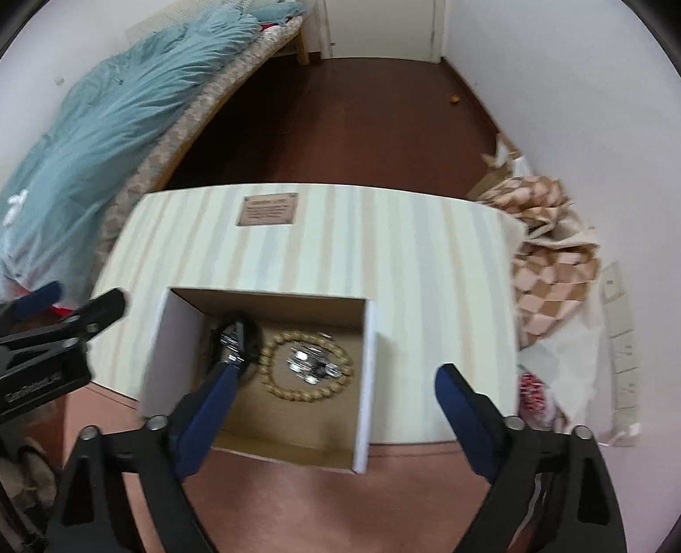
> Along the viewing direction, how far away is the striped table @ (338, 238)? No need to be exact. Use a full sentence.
From where the picture was taken, the striped table @ (338, 238) is about 296 millimeters away.
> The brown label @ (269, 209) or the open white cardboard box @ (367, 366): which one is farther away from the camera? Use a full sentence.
Of the two, the brown label @ (269, 209) and the open white cardboard box @ (367, 366), the farther is the brown label.
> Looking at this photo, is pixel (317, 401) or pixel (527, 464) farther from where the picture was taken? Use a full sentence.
Checking pixel (317, 401) against pixel (527, 464), the farther from the camera turns out to be pixel (317, 401).
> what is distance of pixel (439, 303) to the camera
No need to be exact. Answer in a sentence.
The distance from the camera to pixel (439, 303) comes out to 255 millimeters.
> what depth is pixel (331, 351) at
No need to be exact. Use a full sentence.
The estimated depth of pixel (331, 351) from the camera is 234 millimeters.
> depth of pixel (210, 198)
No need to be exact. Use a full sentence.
From the look of it, pixel (210, 198) is 346 millimeters from the camera.
